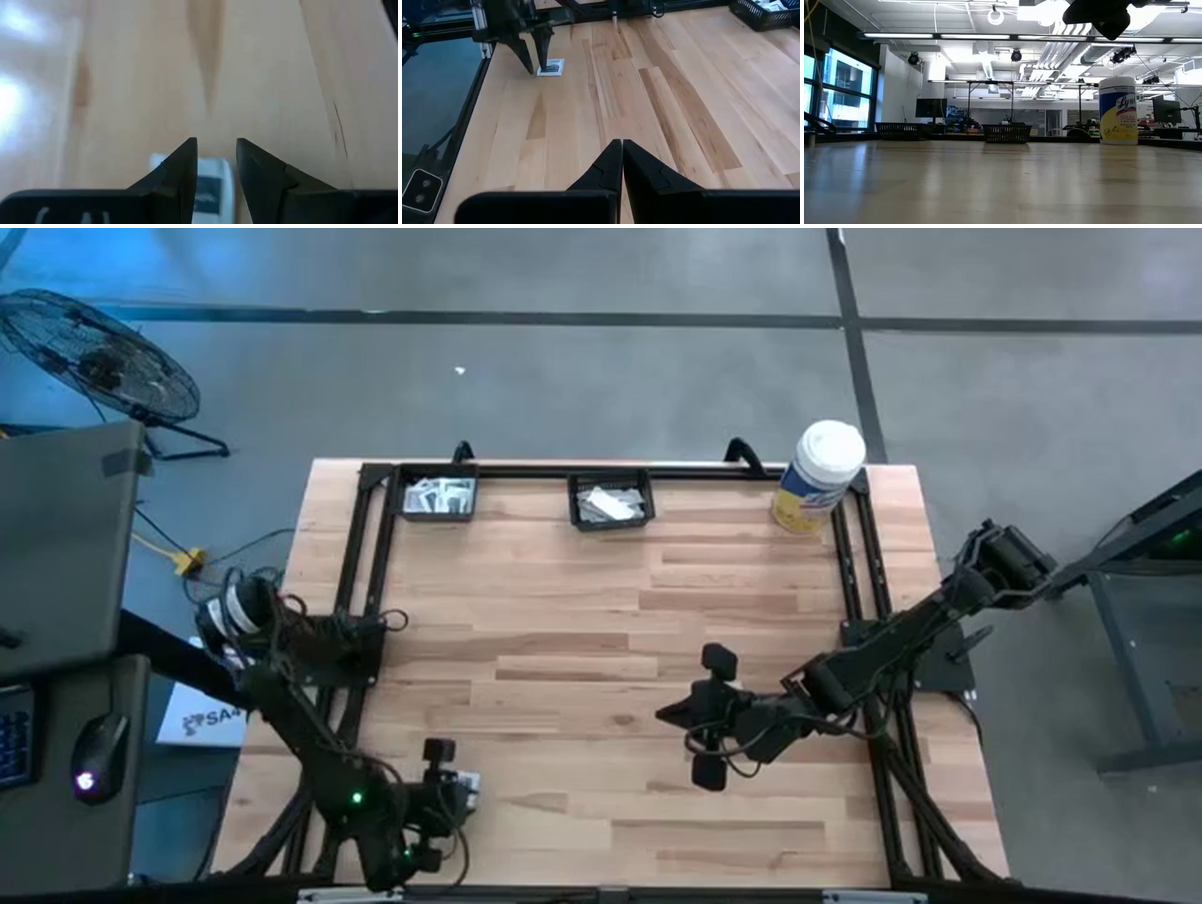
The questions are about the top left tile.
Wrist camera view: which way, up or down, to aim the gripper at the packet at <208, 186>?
down

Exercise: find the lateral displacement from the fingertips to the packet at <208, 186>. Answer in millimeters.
5 to the left

